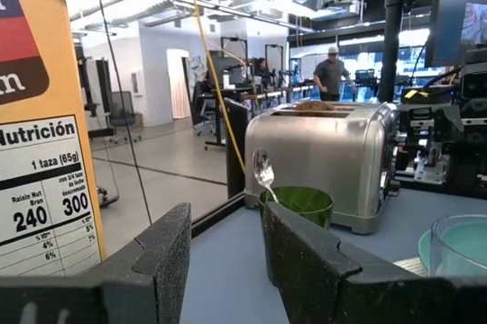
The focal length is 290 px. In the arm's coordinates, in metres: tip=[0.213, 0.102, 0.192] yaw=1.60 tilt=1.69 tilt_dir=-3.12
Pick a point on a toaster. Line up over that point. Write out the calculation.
Toaster: pixel (329, 148)
Where the gripper would land: below the image
Error right in the image ≈ 0.182 m
Error up in the image ≈ 0.364 m
Image right, in the arm's axes = (cos(yaw), sin(yaw)) = (cos(1.60), sin(1.60)) = (-0.029, 1.000)
Image up, in the arm's axes = (-sin(yaw), cos(yaw)) = (-1.000, -0.029)
Move = error right × image right + error up × image up = 0.182 × (-0.029, 1.000) + 0.364 × (-1.000, -0.029) = (-0.369, 0.171) m
New position = tip + move = (0.213, 0.102) + (-0.369, 0.171) = (-0.156, 0.273) m
Length of the move = √((-0.369)² + 0.171²) = 0.407 m
Lined up to begin with (within 0.02 m)? 0.407 ≥ 0.02, so no
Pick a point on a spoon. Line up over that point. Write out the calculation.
Spoon: pixel (263, 172)
Where the gripper would land: below the image
Error right in the image ≈ 0.060 m
Error up in the image ≈ 0.282 m
Image right, in the arm's axes = (cos(yaw), sin(yaw)) = (cos(1.60), sin(1.60)) = (-0.029, 1.000)
Image up, in the arm's axes = (-sin(yaw), cos(yaw)) = (-1.000, -0.029)
Move = error right × image right + error up × image up = 0.060 × (-0.029, 1.000) + 0.282 × (-1.000, -0.029) = (-0.284, 0.052) m
New position = tip + move = (0.213, 0.102) + (-0.284, 0.052) = (-0.071, 0.154) m
Length of the move = √((-0.284)² + 0.052²) = 0.289 m
Lined up to begin with (within 0.02 m)? 0.289 ≥ 0.02, so no
